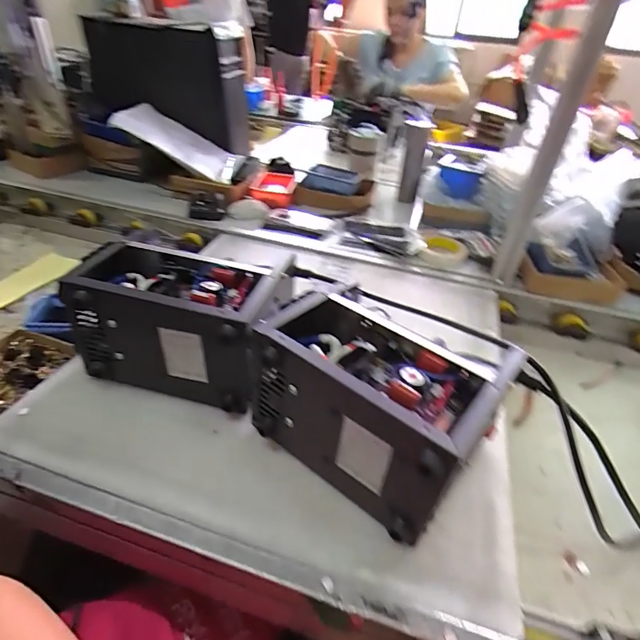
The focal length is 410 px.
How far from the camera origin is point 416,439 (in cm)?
34.1

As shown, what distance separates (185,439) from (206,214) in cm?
60.4

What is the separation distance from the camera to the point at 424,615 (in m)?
0.36

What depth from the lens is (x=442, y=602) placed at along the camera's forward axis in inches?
14.63

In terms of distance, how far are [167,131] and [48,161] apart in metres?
0.34

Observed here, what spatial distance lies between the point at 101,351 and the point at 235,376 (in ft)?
0.61

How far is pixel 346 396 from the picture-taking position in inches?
14.95

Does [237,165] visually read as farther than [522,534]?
Yes

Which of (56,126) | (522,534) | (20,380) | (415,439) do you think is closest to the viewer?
(415,439)

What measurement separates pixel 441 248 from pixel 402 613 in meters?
0.71

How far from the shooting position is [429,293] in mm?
829

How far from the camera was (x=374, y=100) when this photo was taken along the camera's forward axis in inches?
58.49

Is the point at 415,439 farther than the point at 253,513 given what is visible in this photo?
No

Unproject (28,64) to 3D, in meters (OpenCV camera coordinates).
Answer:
(-0.585, -0.513, 0.819)

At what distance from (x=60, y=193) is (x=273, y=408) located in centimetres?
88.1

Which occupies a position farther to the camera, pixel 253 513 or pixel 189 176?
pixel 189 176

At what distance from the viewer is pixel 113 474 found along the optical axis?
0.44m

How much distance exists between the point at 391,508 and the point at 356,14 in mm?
1888

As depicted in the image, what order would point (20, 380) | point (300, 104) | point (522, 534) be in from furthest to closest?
point (300, 104), point (20, 380), point (522, 534)

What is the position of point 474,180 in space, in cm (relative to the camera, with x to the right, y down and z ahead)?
(38.6, -34.8, 102.1)

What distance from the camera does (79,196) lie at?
0.98 m

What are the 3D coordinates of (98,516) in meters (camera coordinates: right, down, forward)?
(-0.222, 0.196, 0.409)

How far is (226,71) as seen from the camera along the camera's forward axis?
3.331ft
